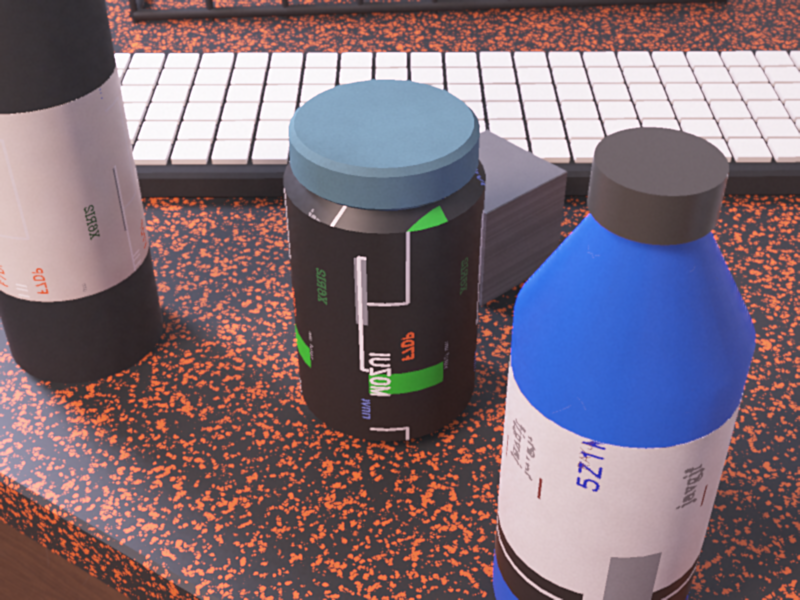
<question>How far back from the lens is point x=307, y=274? Use millimeters.</question>
<answer>347 millimetres</answer>
<question>point x=631, y=353 further than 100 millimetres from cam
Write 1 for yes and 0 for no.</question>
<answer>1</answer>
<question>which is deeper the bottle near x=623, y=383 or the jar near x=385, y=255</question>
<answer>The jar</answer>
